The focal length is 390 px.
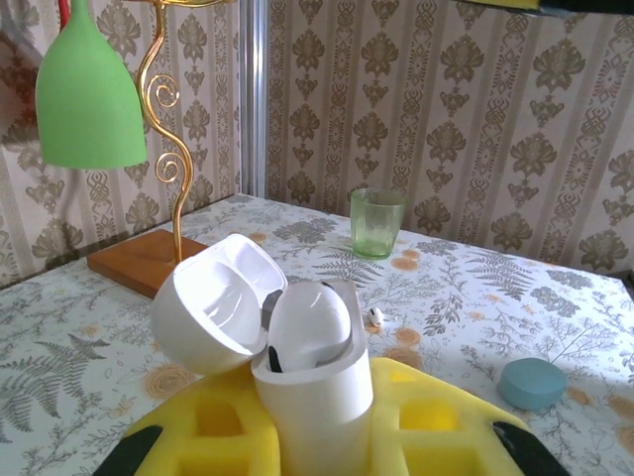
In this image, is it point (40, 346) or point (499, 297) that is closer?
point (40, 346)

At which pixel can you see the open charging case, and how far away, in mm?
[313, 392], 60 mm

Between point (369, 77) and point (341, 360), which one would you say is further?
point (369, 77)

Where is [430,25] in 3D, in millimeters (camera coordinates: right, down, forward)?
(180, -349, 626)

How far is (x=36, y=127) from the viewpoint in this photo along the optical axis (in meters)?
0.458

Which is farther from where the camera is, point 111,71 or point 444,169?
point 444,169

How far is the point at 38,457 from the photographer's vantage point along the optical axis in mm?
268

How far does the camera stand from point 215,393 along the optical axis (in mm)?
71

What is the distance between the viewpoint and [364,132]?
73.5cm

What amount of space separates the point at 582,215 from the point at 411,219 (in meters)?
0.282

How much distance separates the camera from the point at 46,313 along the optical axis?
0.413 meters

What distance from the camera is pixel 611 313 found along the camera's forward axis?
492 mm

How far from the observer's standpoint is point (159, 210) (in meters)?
0.665

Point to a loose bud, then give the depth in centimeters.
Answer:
(374, 317), 43.4 centimeters

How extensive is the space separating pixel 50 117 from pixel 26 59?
204mm

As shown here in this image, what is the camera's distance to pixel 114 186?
0.573m

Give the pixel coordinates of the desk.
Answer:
(555, 297)

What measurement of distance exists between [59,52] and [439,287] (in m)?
0.480

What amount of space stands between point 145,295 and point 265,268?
0.412 metres

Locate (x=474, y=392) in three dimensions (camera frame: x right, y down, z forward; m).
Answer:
(0.141, 0.141, 0.352)
